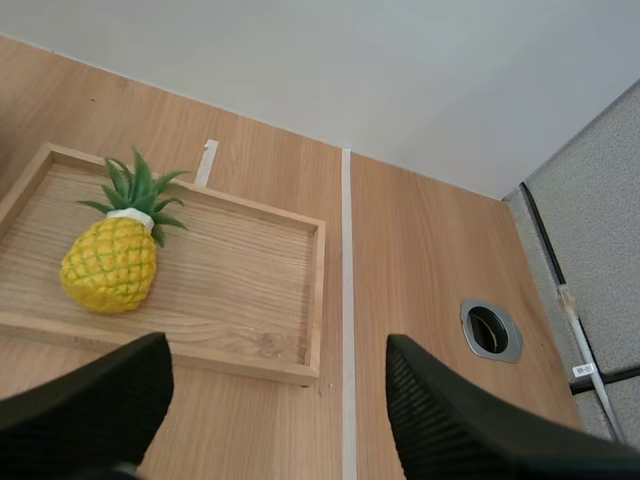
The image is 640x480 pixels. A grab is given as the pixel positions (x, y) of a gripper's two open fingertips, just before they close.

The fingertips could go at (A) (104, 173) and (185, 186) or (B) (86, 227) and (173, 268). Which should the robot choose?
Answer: B

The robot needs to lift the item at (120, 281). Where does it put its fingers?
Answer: [[83, 223], [170, 241]]

